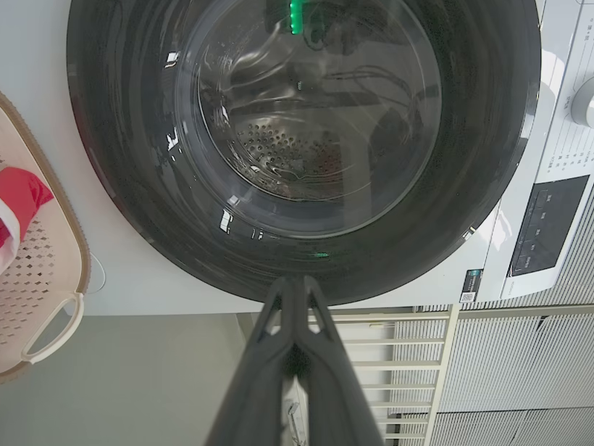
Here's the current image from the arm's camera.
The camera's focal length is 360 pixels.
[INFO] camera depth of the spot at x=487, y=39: 33.6 cm
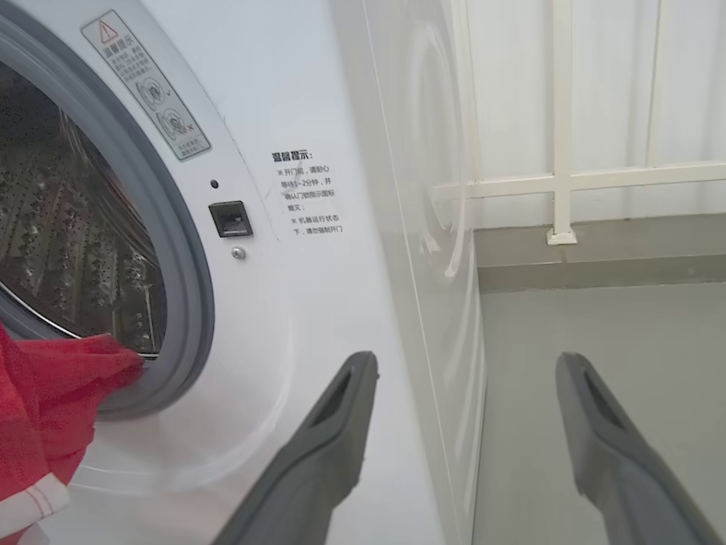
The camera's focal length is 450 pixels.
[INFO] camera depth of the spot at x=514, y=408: 71.4 cm
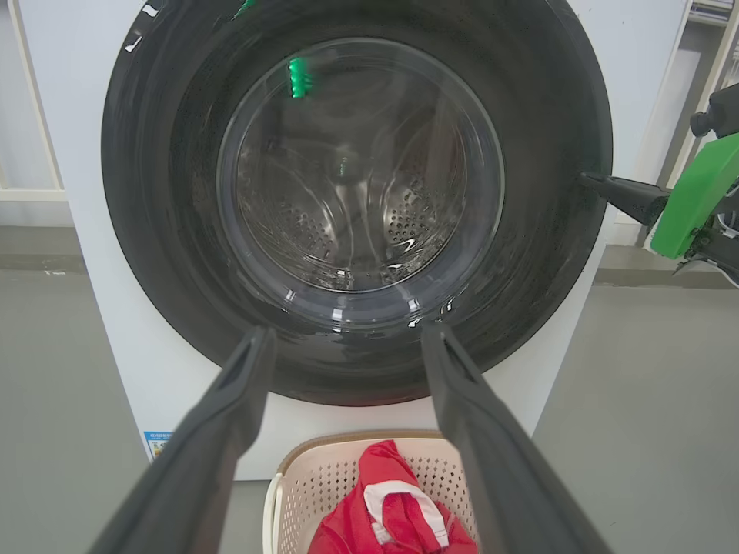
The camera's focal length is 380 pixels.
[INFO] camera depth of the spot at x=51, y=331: 71.1 cm
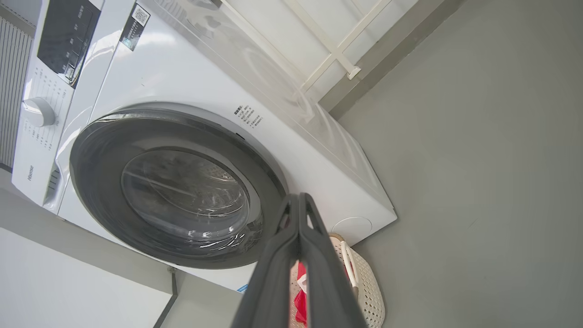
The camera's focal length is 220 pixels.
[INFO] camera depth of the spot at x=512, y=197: 43.0 cm
